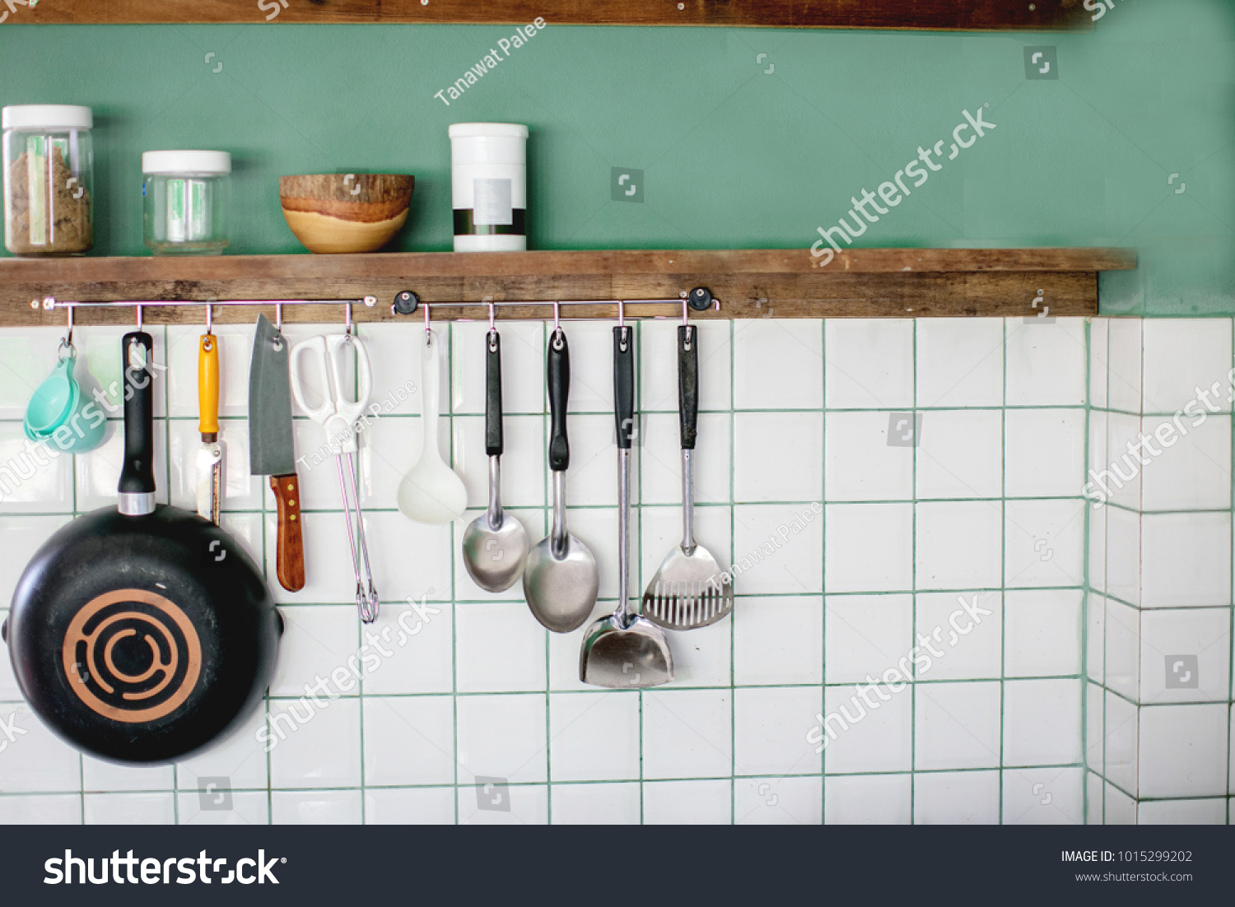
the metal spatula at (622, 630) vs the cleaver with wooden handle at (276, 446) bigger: metal spatula
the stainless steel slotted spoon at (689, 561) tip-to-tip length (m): 0.3
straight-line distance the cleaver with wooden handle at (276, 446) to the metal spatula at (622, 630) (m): 0.4
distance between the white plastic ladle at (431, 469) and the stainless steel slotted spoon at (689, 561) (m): 0.3
